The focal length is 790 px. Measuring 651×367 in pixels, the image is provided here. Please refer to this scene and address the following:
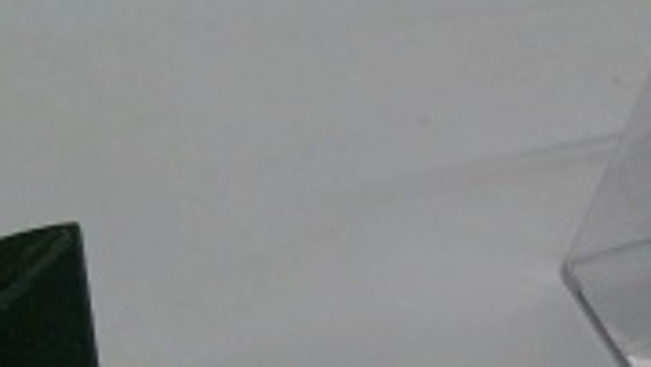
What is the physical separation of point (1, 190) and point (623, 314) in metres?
0.19

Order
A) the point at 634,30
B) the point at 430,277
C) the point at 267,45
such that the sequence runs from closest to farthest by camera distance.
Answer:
the point at 430,277 < the point at 267,45 < the point at 634,30

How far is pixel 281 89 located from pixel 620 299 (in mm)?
145

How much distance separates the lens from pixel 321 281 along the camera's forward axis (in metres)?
0.23

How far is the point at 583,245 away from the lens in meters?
0.23

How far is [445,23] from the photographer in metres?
0.33

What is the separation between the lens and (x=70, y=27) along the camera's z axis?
0.31m

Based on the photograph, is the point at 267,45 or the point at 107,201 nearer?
the point at 107,201

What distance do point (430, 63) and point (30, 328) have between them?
0.25m

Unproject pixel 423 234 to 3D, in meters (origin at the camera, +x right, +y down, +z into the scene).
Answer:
(0.032, 0.016, 0.251)

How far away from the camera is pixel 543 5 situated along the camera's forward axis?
346 mm

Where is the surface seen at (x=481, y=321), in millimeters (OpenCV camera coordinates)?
(47, 41, 228)

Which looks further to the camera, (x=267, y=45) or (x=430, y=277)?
(x=267, y=45)

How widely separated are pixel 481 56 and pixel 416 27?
30 millimetres

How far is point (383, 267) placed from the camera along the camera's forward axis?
24.0cm

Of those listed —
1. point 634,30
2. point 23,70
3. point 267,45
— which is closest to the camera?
point 23,70

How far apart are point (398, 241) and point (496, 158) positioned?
0.06 meters

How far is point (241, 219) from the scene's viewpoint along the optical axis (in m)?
0.25

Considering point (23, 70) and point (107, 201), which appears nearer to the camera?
point (107, 201)

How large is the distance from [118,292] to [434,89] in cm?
14.1

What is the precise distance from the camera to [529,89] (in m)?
0.31

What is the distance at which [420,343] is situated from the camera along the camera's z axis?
0.22 metres

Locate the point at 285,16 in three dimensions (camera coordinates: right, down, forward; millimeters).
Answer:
(-15, -67, 328)
